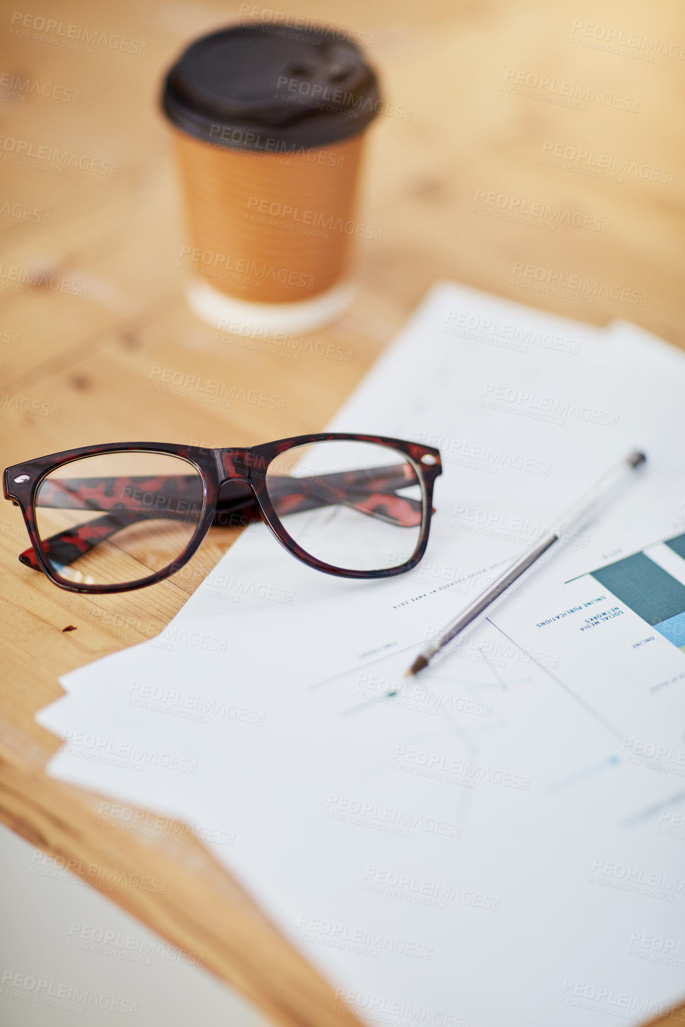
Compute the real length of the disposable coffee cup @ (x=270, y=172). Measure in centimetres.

It measures roughly 12.0 cm.

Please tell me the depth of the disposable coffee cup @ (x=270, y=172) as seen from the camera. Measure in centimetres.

I'd estimate 40.3 cm.

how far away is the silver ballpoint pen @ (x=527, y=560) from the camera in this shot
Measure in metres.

That's 0.375 m.

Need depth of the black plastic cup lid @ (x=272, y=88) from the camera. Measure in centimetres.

39.6 cm, roughly.

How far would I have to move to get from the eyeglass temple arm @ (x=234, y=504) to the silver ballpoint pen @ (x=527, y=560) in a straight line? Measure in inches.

Looks like 4.3 in.

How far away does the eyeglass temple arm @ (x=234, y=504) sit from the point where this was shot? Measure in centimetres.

Its depth is about 38.7 cm.

